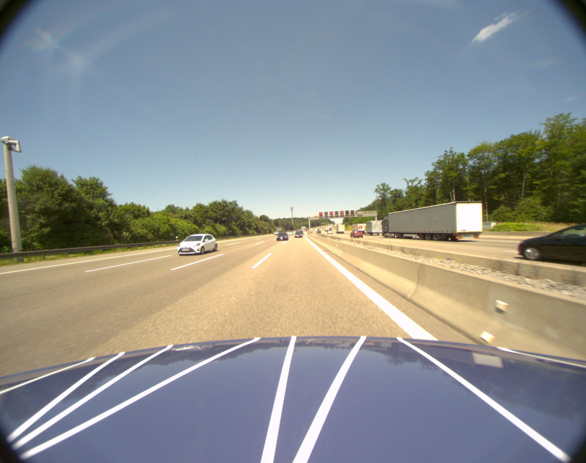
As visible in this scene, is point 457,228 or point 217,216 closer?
point 457,228

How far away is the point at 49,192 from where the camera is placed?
19.2 meters

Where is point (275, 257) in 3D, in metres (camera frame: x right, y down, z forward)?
(-1.19, 1.52, 13.18)

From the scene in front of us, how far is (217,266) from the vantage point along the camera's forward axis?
10.4 meters

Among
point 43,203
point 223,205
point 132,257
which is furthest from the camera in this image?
point 223,205

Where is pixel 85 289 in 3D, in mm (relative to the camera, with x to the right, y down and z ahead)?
(-6565, 1763, 6469)

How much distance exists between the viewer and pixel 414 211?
27.1 m

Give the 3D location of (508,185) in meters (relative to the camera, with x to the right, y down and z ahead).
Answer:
(66.36, -14.80, 63.76)

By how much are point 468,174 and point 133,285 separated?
93.0 m

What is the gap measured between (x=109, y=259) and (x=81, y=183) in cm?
1865

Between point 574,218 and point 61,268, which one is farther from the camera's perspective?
point 574,218

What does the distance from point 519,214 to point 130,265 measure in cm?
6419

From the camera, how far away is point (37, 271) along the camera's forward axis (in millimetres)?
10352

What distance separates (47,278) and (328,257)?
1289 centimetres

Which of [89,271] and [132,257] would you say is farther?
[132,257]

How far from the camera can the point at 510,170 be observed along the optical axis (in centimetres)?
6483

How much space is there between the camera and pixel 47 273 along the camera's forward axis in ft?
30.8

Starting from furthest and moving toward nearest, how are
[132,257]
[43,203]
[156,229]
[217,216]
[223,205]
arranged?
[217,216], [223,205], [156,229], [43,203], [132,257]

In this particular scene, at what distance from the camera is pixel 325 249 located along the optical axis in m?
17.0

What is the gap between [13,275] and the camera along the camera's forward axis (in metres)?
9.23

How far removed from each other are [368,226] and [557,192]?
4301 cm

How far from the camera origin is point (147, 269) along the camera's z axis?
9.77m

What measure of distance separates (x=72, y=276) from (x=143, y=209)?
30.5 metres
